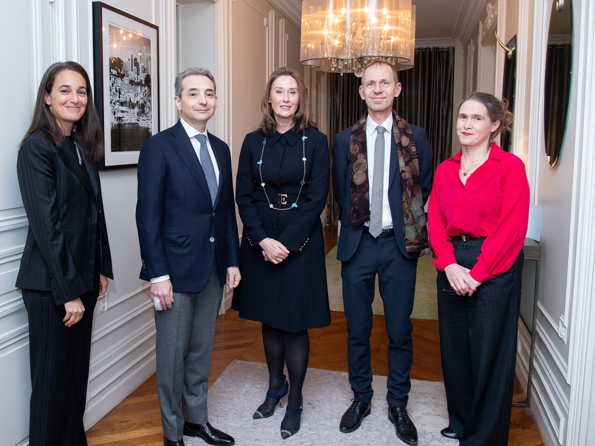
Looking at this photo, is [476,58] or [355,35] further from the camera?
[476,58]

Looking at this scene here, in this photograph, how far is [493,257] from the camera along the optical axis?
6.61 feet

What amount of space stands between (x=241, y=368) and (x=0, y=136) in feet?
6.07

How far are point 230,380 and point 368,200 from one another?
1355mm

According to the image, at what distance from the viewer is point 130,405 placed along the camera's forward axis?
263 cm

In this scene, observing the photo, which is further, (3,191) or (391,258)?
(391,258)

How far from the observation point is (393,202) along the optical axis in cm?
227

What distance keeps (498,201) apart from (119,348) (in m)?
2.00

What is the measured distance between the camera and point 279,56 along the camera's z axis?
581 cm

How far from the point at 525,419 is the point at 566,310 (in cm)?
74

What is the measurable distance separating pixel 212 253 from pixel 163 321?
345 mm

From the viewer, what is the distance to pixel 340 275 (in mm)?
5415

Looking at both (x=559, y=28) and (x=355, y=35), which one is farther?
(x=355, y=35)

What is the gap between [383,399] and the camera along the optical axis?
8.76 feet

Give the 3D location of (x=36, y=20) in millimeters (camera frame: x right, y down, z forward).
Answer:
(-1024, -794, 1973)

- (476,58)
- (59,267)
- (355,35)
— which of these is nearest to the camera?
(59,267)

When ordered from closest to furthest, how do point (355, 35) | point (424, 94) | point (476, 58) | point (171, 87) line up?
point (171, 87) → point (355, 35) → point (476, 58) → point (424, 94)

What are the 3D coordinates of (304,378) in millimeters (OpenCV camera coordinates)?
(34, 768, 2519)

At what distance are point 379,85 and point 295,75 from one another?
37 centimetres

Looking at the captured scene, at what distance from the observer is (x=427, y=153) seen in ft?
7.71

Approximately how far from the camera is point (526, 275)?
2.98 metres

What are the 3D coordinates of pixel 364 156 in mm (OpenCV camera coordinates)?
(301, -299, 2303)

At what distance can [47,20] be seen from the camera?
6.73ft
